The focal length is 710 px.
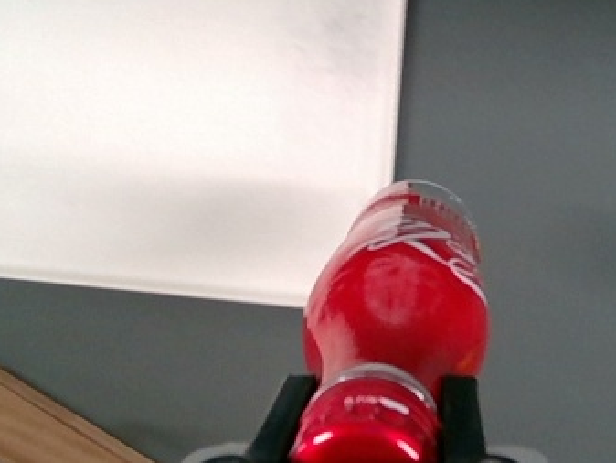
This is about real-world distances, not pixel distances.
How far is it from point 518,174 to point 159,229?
0.891 ft

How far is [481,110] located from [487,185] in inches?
2.18

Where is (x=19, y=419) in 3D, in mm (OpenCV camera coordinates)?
(-211, 138, 570)

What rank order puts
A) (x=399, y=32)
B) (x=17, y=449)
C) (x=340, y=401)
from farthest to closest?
(x=17, y=449)
(x=399, y=32)
(x=340, y=401)

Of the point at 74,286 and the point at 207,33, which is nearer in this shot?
the point at 207,33

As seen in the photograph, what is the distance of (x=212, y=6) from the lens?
510 millimetres

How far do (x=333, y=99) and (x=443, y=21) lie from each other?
3.82 inches

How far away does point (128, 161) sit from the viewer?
54.7cm

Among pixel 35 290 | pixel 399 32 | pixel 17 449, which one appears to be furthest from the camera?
pixel 35 290

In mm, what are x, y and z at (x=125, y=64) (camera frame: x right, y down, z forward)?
(-132, -122, 531)

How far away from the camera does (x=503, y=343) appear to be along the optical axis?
20.87 inches

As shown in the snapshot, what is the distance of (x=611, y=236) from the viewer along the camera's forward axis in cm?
49.8

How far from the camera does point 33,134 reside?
55.5 centimetres

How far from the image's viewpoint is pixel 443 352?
0.162 m

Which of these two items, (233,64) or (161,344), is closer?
(233,64)

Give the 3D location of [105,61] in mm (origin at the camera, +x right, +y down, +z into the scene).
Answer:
(-147, -125, 533)

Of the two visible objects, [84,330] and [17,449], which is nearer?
[17,449]

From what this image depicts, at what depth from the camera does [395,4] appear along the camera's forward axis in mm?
486

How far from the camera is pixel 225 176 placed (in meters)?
0.537

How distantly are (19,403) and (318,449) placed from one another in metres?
0.518

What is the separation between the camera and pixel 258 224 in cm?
54.0

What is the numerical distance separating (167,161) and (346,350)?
1.327ft

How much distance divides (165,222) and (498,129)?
25.8 centimetres
